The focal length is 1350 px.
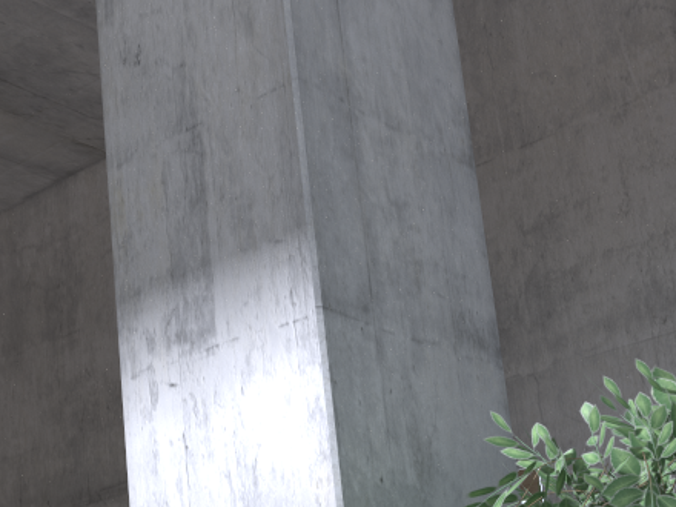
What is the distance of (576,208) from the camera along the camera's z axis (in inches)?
222

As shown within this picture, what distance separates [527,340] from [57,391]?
9.69ft

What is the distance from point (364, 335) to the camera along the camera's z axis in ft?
6.42

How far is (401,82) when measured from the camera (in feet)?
7.47

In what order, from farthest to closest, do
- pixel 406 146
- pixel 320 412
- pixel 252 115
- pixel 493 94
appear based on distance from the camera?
pixel 493 94
pixel 406 146
pixel 252 115
pixel 320 412

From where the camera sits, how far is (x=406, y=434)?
196 centimetres

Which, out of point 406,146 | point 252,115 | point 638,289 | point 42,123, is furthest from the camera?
point 42,123

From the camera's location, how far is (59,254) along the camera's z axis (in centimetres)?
764

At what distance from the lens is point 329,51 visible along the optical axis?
2121 mm

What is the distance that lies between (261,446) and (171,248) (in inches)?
15.0

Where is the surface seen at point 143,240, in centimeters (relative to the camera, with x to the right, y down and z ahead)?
(-31, -2, 214)

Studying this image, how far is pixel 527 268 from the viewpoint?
5.72 m

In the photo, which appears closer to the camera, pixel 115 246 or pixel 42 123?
pixel 115 246

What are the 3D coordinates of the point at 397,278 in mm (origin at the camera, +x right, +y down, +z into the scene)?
(90, 40, 2076)

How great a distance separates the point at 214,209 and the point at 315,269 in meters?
0.23

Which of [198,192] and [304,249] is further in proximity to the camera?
[198,192]

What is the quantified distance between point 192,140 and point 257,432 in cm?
49

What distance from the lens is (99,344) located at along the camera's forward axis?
286 inches

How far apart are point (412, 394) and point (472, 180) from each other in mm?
507

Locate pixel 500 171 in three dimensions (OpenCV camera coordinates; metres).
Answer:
(0.69, -0.34, 5.93)

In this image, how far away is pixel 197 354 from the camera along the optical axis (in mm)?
2012

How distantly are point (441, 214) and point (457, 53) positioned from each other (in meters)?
0.37

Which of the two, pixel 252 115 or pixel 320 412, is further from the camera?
pixel 252 115
